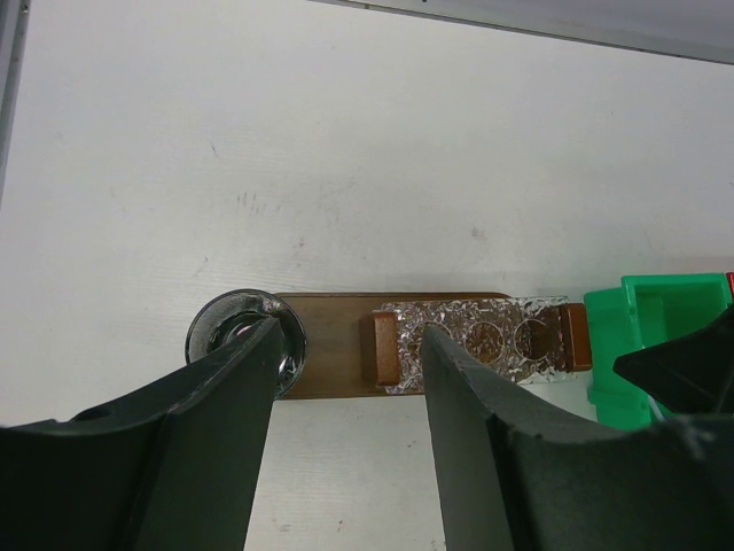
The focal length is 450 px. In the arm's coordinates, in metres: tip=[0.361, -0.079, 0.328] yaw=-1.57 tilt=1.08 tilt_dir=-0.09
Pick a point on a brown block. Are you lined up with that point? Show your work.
Brown block: pixel (575, 324)
Spot straight below the gripper: (308, 353)
Error right in the picture ≈ 0.224 m
Error up in the picture ≈ 0.027 m
Picture right, in the arm's axes = (cos(yaw), sin(yaw)) = (cos(-1.57), sin(-1.57)) = (0.001, -1.000)
Picture up, in the arm's axes = (-sin(yaw), cos(yaw)) = (1.000, 0.001)
Move = error right * picture right + error up * picture up = 0.224 * (0.001, -1.000) + 0.027 * (1.000, 0.001) = (0.027, -0.224) m
Target = tip + move = (0.361, -0.079) + (0.027, -0.224) = (0.388, -0.303) m
Length of the move = sqrt(0.027^2 + (-0.224)^2) = 0.226 m
Lined up (within 0.02 m)? 0.226 >= 0.02, so no
